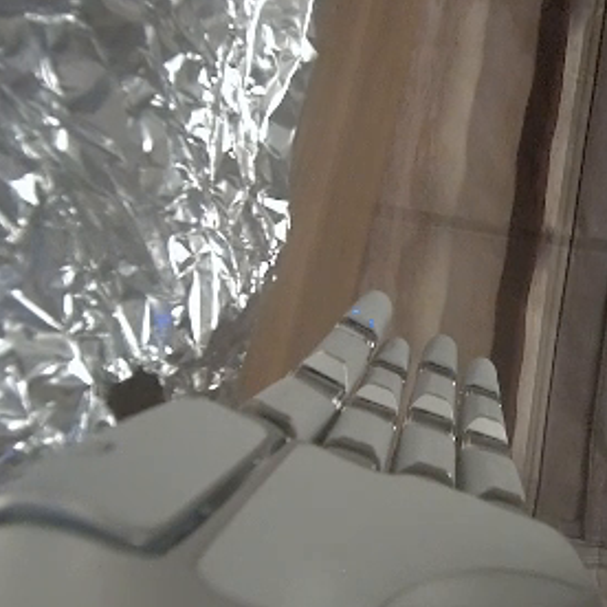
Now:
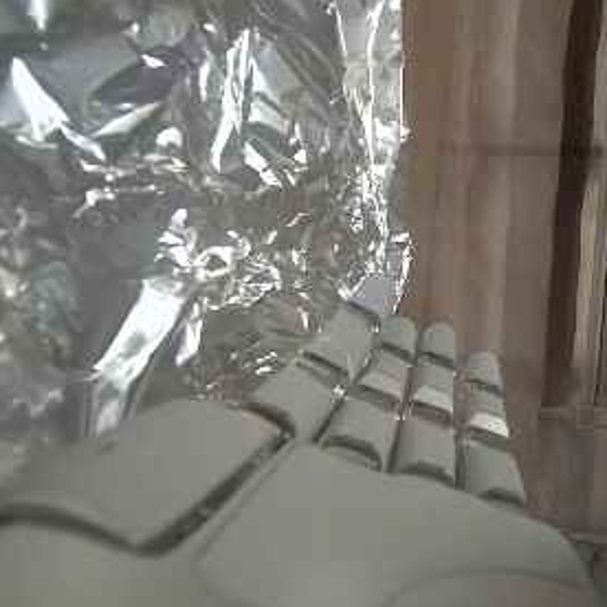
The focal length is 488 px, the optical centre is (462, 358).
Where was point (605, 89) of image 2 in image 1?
[559, 176]
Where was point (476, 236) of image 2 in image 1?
[406, 309]
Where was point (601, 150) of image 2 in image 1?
[552, 237]
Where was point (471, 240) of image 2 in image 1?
[400, 314]
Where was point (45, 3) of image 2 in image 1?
out of view
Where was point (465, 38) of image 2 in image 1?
[416, 103]
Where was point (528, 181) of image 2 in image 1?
[472, 257]
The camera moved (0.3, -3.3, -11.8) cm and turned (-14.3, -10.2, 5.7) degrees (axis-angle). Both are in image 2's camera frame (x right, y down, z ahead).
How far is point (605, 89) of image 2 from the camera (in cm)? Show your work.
Match in image 1: (559, 176)
Lens distortion: small, but non-square pixels can throw off triangulation
Depth ~ 55.7 cm
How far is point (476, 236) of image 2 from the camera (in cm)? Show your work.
Match in image 1: (406, 309)
Lens distortion: small, but non-square pixels can throw off triangulation
Depth ~ 61.7 cm
